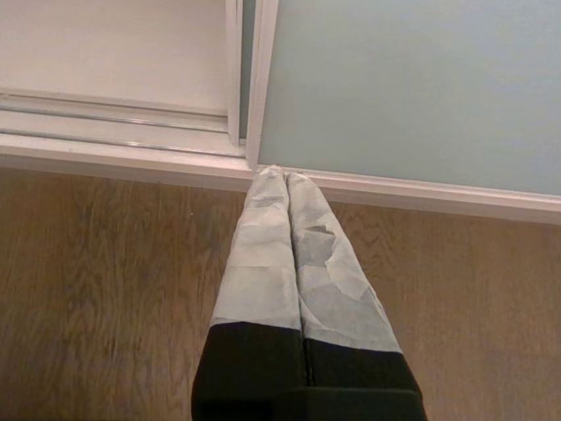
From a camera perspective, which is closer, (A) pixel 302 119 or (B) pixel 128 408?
(A) pixel 302 119

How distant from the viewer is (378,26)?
370 mm

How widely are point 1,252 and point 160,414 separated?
0.367 m

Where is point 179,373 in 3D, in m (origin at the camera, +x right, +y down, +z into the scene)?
(-0.157, 0.252, 0.643)

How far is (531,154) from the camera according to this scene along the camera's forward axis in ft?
1.885

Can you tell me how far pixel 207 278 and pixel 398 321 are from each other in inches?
12.67

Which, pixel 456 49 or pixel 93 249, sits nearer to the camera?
pixel 456 49

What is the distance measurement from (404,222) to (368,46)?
0.433 metres

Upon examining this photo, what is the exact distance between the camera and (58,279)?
2.161ft

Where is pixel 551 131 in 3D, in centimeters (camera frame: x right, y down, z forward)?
(31.5, -9.3, 51.8)

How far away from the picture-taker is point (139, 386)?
24.80 inches

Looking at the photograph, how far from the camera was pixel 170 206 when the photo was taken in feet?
2.363

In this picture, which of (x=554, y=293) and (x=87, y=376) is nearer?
(x=87, y=376)

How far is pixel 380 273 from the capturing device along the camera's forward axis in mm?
735

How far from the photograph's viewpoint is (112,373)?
0.629 metres

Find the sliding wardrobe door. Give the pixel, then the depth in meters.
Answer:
[446, 68], 0.419 meters

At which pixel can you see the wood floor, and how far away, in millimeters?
(18, 297), 642 millimeters

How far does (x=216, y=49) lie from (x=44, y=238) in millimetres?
435

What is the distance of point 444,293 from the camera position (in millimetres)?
742
